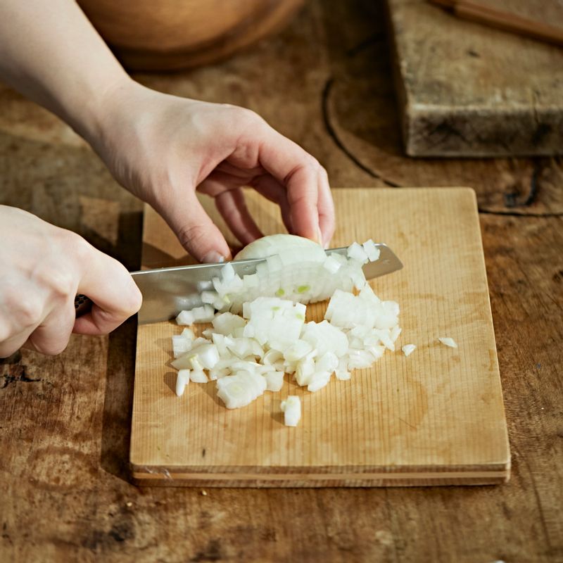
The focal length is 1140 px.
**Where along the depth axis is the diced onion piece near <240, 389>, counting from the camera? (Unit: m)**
About 0.620 m

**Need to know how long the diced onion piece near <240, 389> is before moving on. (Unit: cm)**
About 2.7 cm

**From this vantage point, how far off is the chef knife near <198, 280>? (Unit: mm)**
About 658 mm

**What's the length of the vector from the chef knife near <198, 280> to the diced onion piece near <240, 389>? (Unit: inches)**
About 3.0 in

